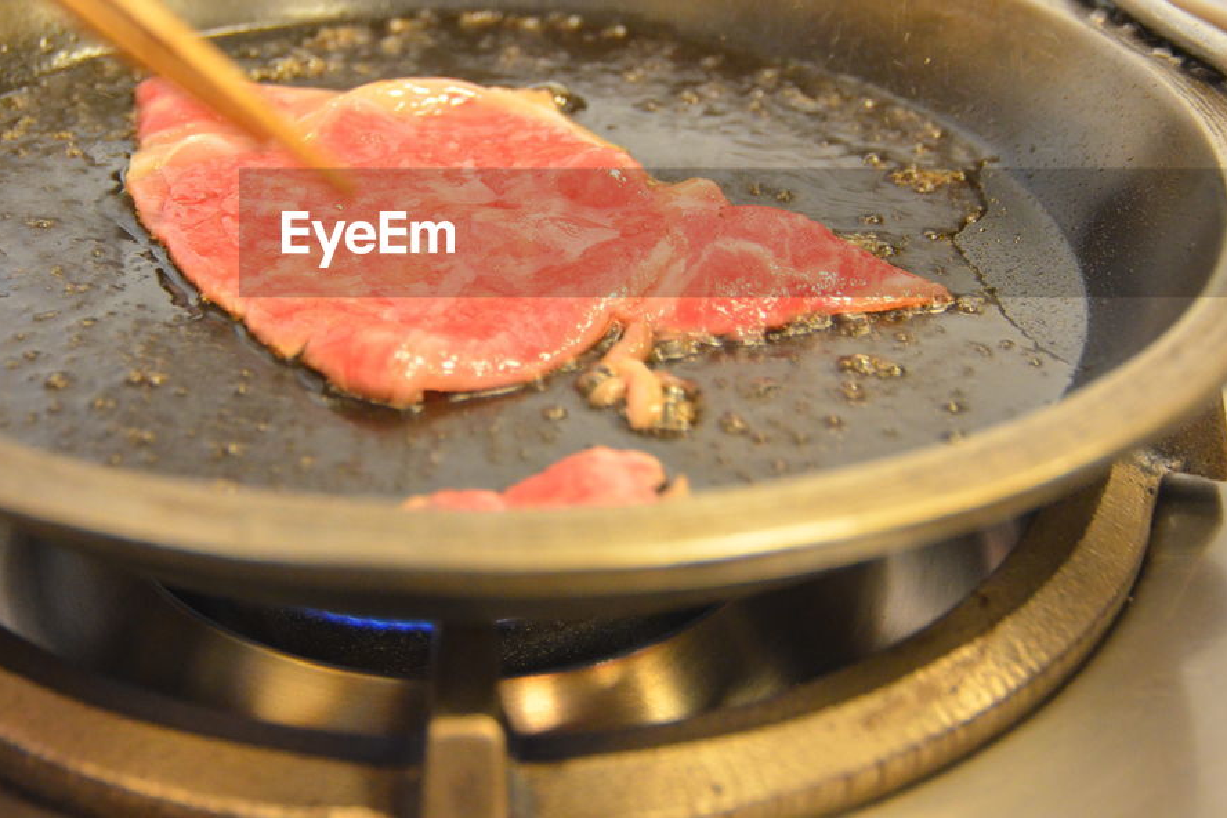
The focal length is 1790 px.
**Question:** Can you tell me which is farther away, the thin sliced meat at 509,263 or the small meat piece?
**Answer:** the thin sliced meat

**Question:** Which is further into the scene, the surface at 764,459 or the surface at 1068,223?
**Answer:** the surface at 1068,223

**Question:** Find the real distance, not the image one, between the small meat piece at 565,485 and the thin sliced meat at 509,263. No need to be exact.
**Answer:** 61 millimetres

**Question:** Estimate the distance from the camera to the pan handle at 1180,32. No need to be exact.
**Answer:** 328 millimetres

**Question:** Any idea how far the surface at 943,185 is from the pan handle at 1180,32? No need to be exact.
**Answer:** 53 millimetres

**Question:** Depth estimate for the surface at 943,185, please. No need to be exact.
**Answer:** 354 millimetres

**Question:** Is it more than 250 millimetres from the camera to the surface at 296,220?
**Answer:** yes

